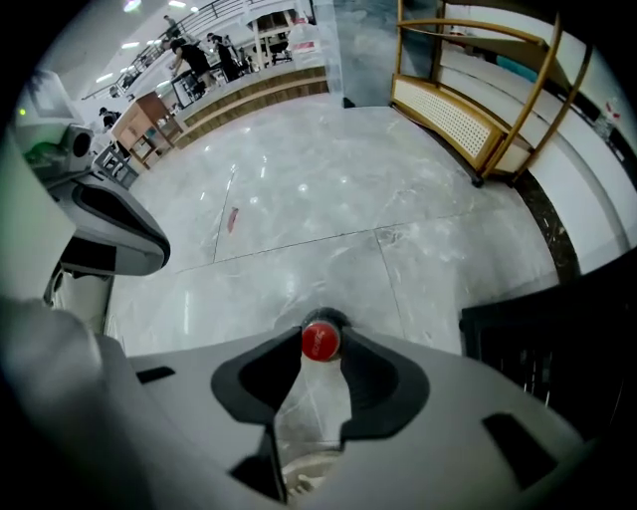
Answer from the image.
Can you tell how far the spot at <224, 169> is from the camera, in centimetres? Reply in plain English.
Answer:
Along the camera's viewing axis, the spot at <224, 169> is 52.9 centimetres out.
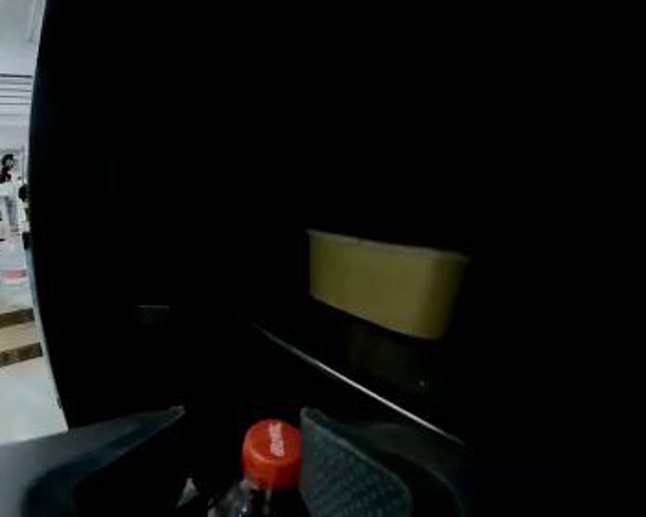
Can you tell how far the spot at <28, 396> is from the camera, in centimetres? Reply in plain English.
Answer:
Along the camera's viewing axis, the spot at <28, 396> is 75.0 centimetres out.
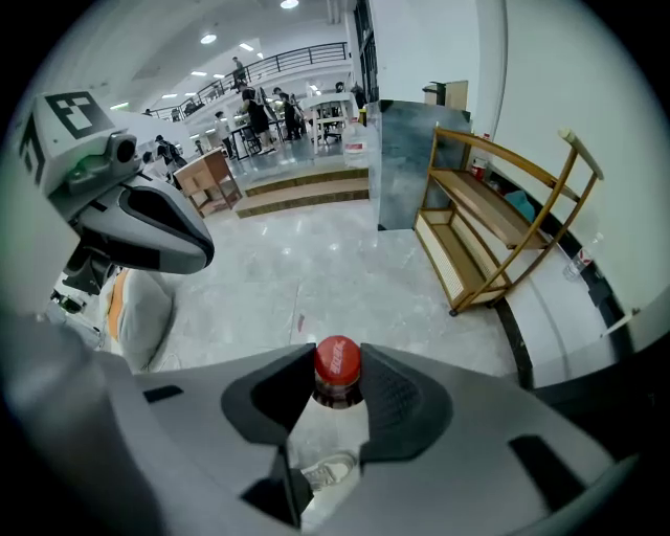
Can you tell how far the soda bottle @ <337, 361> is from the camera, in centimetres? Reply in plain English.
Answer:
Along the camera's viewing axis, the soda bottle @ <337, 361> is 10.0 centimetres out.
